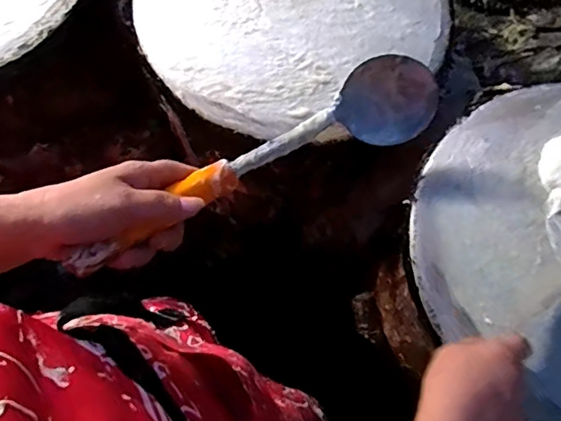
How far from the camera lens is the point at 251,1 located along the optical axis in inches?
24.43

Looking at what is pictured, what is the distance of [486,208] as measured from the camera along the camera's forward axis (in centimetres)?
55.2

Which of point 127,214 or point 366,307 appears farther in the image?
point 366,307

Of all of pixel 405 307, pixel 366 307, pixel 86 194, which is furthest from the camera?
pixel 366 307

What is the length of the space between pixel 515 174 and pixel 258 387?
35.0 cm

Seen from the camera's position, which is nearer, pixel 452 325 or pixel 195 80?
pixel 452 325

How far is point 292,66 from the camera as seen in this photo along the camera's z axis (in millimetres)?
597

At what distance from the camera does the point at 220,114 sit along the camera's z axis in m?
0.59

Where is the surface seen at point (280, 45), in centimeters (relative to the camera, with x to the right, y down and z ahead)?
(0.0, -18.8, 60.4)

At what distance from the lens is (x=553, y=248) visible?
0.53 m

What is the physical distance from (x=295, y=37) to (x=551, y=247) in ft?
1.16

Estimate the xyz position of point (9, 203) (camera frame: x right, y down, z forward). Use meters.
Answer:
(-0.179, -0.005, 0.351)

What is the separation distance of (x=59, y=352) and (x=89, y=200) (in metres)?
0.10

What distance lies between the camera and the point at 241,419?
0.52m

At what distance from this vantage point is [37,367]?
28.5 centimetres

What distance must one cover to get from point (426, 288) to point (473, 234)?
0.07 m

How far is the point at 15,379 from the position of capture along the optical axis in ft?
0.85

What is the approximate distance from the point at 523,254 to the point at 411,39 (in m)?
0.28

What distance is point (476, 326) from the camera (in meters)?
0.52

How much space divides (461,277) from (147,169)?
1.081 ft

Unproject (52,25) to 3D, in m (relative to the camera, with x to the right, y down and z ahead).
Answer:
(-0.273, -0.221, 0.636)

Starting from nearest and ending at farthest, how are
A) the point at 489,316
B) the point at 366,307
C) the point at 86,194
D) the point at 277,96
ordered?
the point at 86,194, the point at 489,316, the point at 277,96, the point at 366,307

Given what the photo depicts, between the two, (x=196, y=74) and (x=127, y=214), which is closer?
(x=127, y=214)
